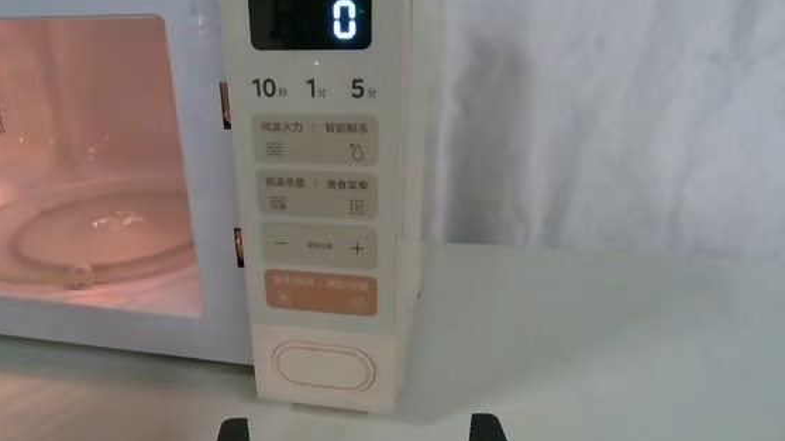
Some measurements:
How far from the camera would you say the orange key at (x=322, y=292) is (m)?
0.286 meters
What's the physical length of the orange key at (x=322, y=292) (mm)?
59 millimeters
